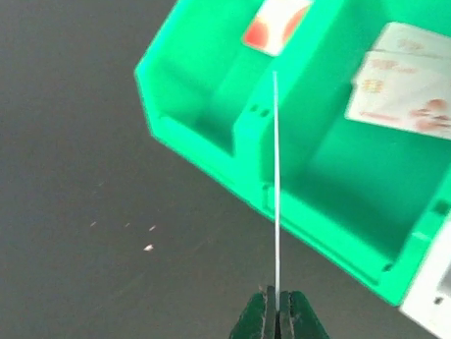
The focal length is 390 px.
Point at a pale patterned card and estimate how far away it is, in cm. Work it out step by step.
Position in the image: (427, 84)
Edge pixels: (418, 132), (433, 58)
Size in the image = sqrt((433 - 418)^2 + (132 - 58)^2) = 76 px
Real size: about 5.3 cm
Distance from the camera = focal length * real size / size in the image = 390 * 5.3 / 76 = 27.2 cm
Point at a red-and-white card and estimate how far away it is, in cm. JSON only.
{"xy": [275, 21], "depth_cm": 33.4}
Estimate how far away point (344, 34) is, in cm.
24.5
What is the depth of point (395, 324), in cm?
24.5
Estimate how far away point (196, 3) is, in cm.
29.6
